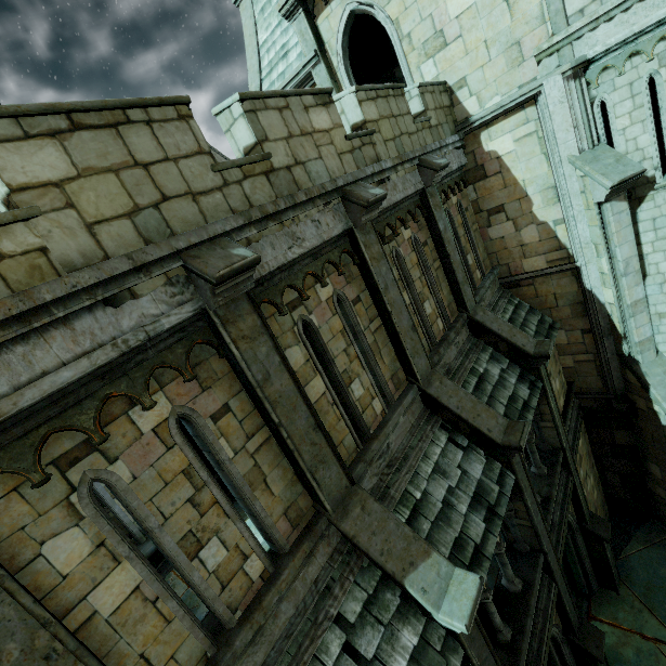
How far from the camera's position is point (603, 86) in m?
8.39

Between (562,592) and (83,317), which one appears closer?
(83,317)

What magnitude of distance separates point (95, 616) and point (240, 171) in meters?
5.06

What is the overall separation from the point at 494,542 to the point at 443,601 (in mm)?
1894

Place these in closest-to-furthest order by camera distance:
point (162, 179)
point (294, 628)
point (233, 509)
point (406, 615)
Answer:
point (162, 179), point (233, 509), point (294, 628), point (406, 615)

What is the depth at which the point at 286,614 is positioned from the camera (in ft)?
14.7

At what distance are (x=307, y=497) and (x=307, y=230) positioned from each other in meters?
3.99

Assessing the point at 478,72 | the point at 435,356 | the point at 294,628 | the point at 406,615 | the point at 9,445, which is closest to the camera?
the point at 9,445

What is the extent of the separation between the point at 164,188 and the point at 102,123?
76 cm

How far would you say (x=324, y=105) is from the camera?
19.8 ft

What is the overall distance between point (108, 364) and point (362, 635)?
4.75 meters

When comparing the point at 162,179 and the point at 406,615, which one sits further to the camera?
the point at 406,615

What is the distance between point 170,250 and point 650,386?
12607mm

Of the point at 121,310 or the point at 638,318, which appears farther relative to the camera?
the point at 638,318

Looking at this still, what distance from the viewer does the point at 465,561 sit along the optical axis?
562 centimetres

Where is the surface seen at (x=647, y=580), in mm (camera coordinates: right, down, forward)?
(10119, 7994, 11152)

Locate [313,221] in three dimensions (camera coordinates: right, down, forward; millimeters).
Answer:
(-306, -1750, 5463)

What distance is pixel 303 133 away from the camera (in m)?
5.56

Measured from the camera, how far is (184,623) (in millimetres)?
3639

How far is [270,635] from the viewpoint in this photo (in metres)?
4.29

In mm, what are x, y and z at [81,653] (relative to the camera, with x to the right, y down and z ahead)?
(-2084, 2660, 2829)

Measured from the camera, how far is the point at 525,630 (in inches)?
259

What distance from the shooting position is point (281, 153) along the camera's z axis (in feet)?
16.9
